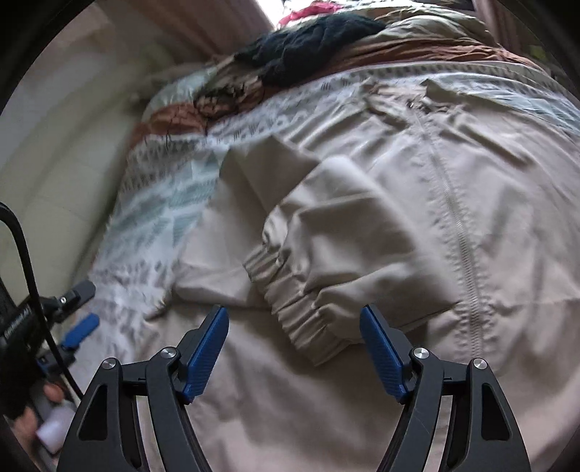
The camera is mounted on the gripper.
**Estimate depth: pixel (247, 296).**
20.0 centimetres

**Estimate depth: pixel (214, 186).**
37.8 centimetres

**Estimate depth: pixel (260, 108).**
47.4 centimetres

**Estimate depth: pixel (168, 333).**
22.0 centimetres

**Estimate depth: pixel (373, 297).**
12.7 centimetres

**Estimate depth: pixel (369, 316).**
9.8 centimetres

